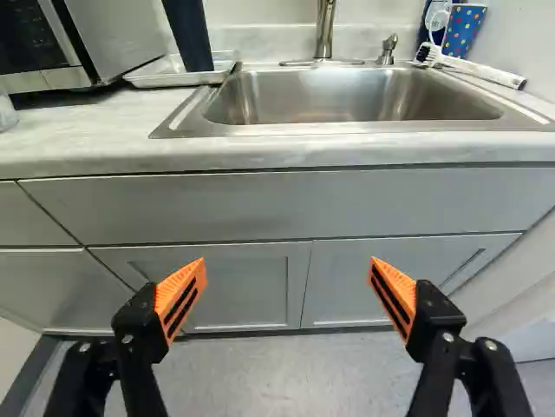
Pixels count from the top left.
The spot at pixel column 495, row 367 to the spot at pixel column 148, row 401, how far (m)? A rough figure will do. 0.15 metres
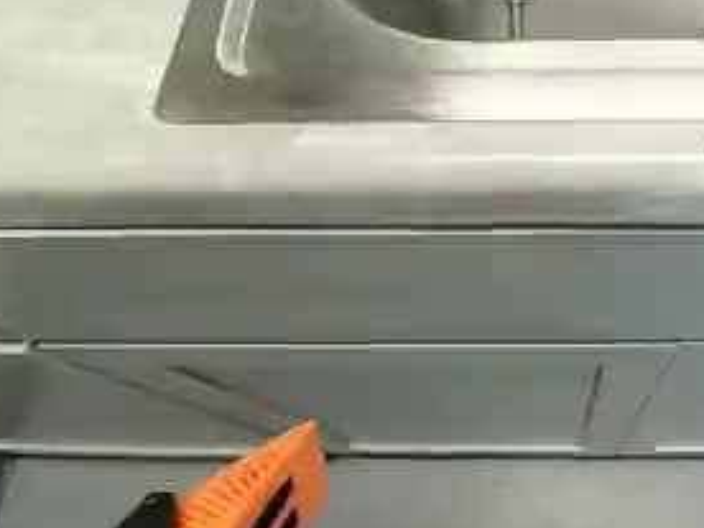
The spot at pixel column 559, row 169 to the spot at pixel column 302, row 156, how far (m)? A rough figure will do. 0.11 metres
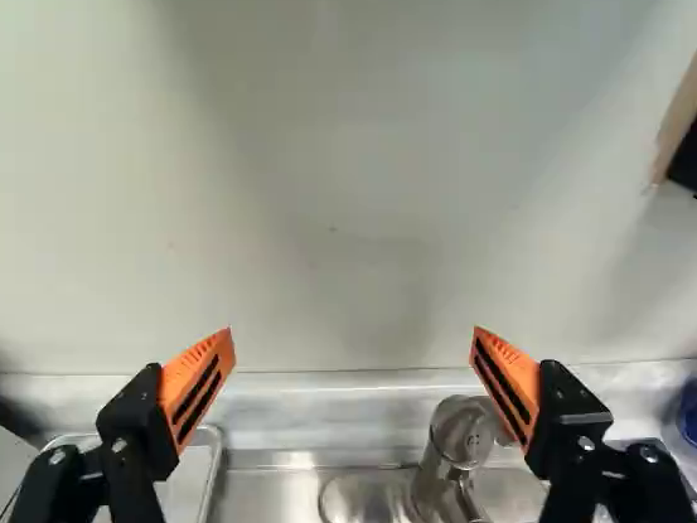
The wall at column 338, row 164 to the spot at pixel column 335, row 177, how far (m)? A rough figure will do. 0.01 metres
